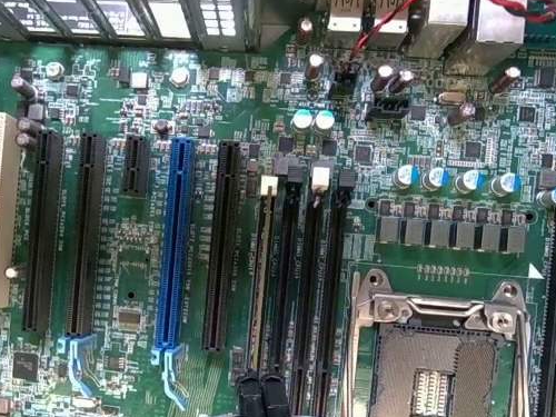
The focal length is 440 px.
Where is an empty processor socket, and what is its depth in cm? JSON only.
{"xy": [438, 373], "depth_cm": 18.6}
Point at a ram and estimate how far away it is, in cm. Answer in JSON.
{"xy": [260, 277], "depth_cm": 18.9}
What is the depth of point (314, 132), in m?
0.191
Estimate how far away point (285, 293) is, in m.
0.188
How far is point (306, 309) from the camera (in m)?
0.188
